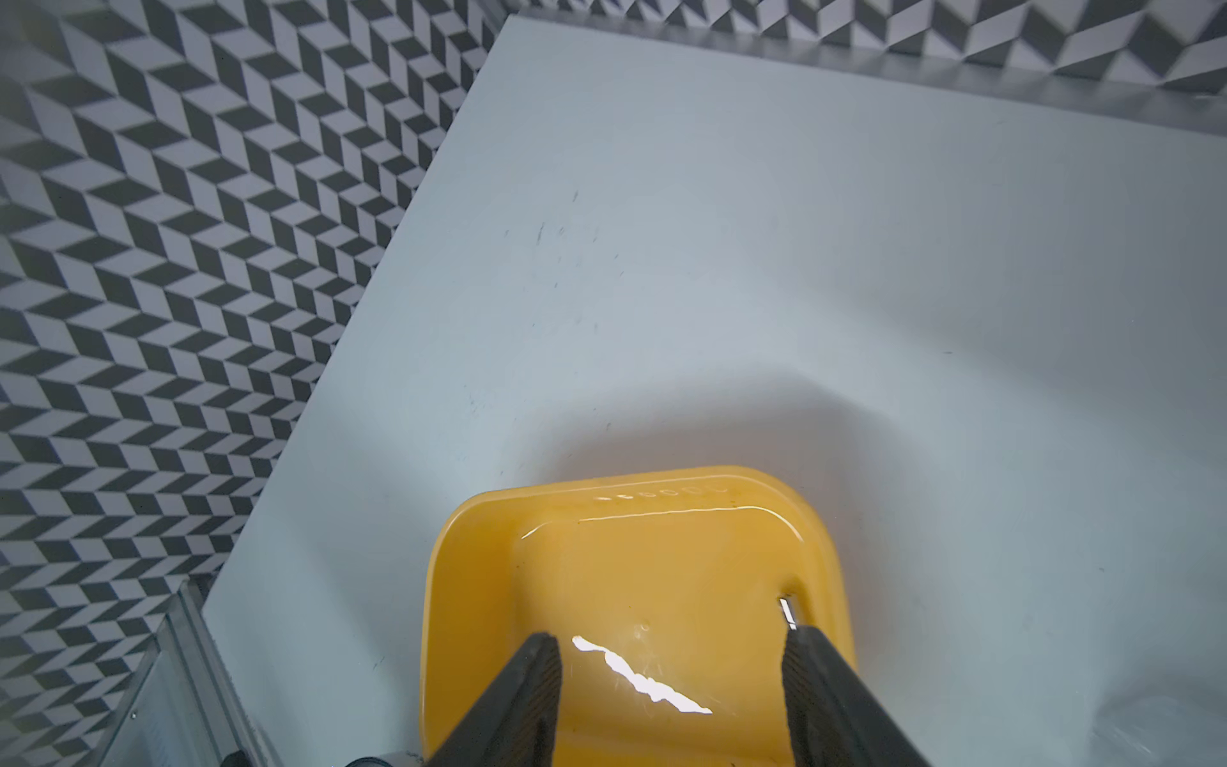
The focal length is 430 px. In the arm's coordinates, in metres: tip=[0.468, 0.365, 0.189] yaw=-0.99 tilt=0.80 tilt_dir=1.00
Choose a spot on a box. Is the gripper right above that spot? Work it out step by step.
Box: pixel (636, 570)
Going straight down, the gripper lands at: (752, 563)
Error right in the picture ≈ -0.071 m
Error up in the picture ≈ -0.007 m
Picture right, in the arm's axes = (cos(yaw), sin(yaw)) = (cos(-0.99), sin(-0.99)) = (0.549, -0.836)
Picture up, in the arm's axes = (-sin(yaw), cos(yaw)) = (0.836, 0.549)
Move = error right * picture right + error up * picture up = -0.071 * (0.549, -0.836) + (-0.007) * (0.836, 0.549) = (-0.045, 0.056) m
Goal = tip + move = (0.468, 0.365) + (-0.045, 0.056) = (0.423, 0.421) m
Length of the move = sqrt((-0.045)^2 + 0.056^2) = 0.072 m
Lined up (within 0.02 m)? 0.072 >= 0.02, so no
